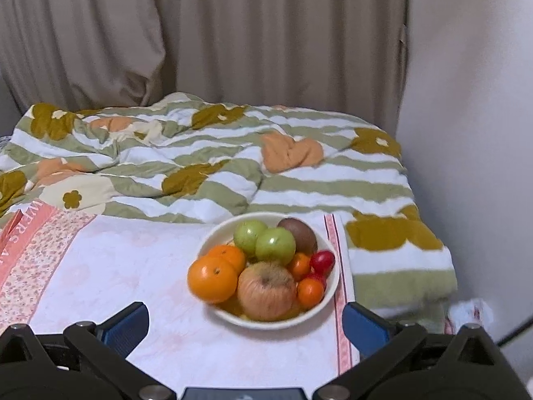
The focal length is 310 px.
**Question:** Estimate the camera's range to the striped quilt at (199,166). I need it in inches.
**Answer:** The depth is 37.7 in.

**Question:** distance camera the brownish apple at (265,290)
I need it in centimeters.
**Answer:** 33.9 cm or so.

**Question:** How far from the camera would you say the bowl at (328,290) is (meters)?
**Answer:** Its depth is about 0.378 m.

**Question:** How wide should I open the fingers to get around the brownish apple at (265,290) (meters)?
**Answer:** 0.072 m, roughly.

